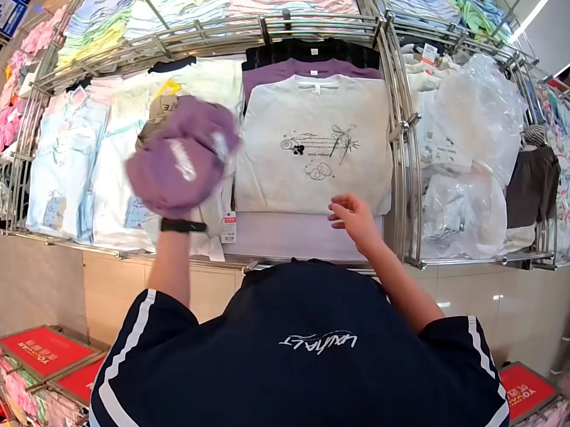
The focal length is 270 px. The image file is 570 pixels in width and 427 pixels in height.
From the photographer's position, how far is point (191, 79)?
0.783m

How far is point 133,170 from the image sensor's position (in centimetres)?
42.4

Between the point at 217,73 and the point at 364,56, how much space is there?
49.8 cm

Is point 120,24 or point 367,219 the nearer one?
point 367,219

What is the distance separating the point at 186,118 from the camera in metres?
0.419

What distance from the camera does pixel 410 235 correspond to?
65.8 centimetres

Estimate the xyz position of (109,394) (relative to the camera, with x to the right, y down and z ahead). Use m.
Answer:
(-0.152, 0.170, 0.161)

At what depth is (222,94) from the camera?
76.7 centimetres

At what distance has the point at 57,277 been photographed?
1606 mm

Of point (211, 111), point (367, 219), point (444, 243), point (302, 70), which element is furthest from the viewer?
point (302, 70)

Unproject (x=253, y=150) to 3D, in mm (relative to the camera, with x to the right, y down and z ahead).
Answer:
(-90, -185, 761)

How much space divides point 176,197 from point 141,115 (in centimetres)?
59.2

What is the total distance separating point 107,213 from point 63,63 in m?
0.890

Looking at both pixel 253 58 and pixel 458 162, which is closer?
pixel 458 162

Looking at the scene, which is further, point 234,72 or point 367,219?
point 234,72

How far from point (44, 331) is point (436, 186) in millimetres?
2784

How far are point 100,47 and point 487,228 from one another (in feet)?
5.445

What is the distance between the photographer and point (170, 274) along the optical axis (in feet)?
1.420

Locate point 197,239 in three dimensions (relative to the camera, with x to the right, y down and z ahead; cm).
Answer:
(-23.8, 7.2, 70.1)

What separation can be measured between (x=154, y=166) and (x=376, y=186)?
21.72 inches

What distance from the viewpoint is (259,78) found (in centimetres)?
76.8

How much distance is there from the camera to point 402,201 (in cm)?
64.6

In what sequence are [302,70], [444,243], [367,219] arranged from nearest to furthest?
[367,219] < [444,243] < [302,70]
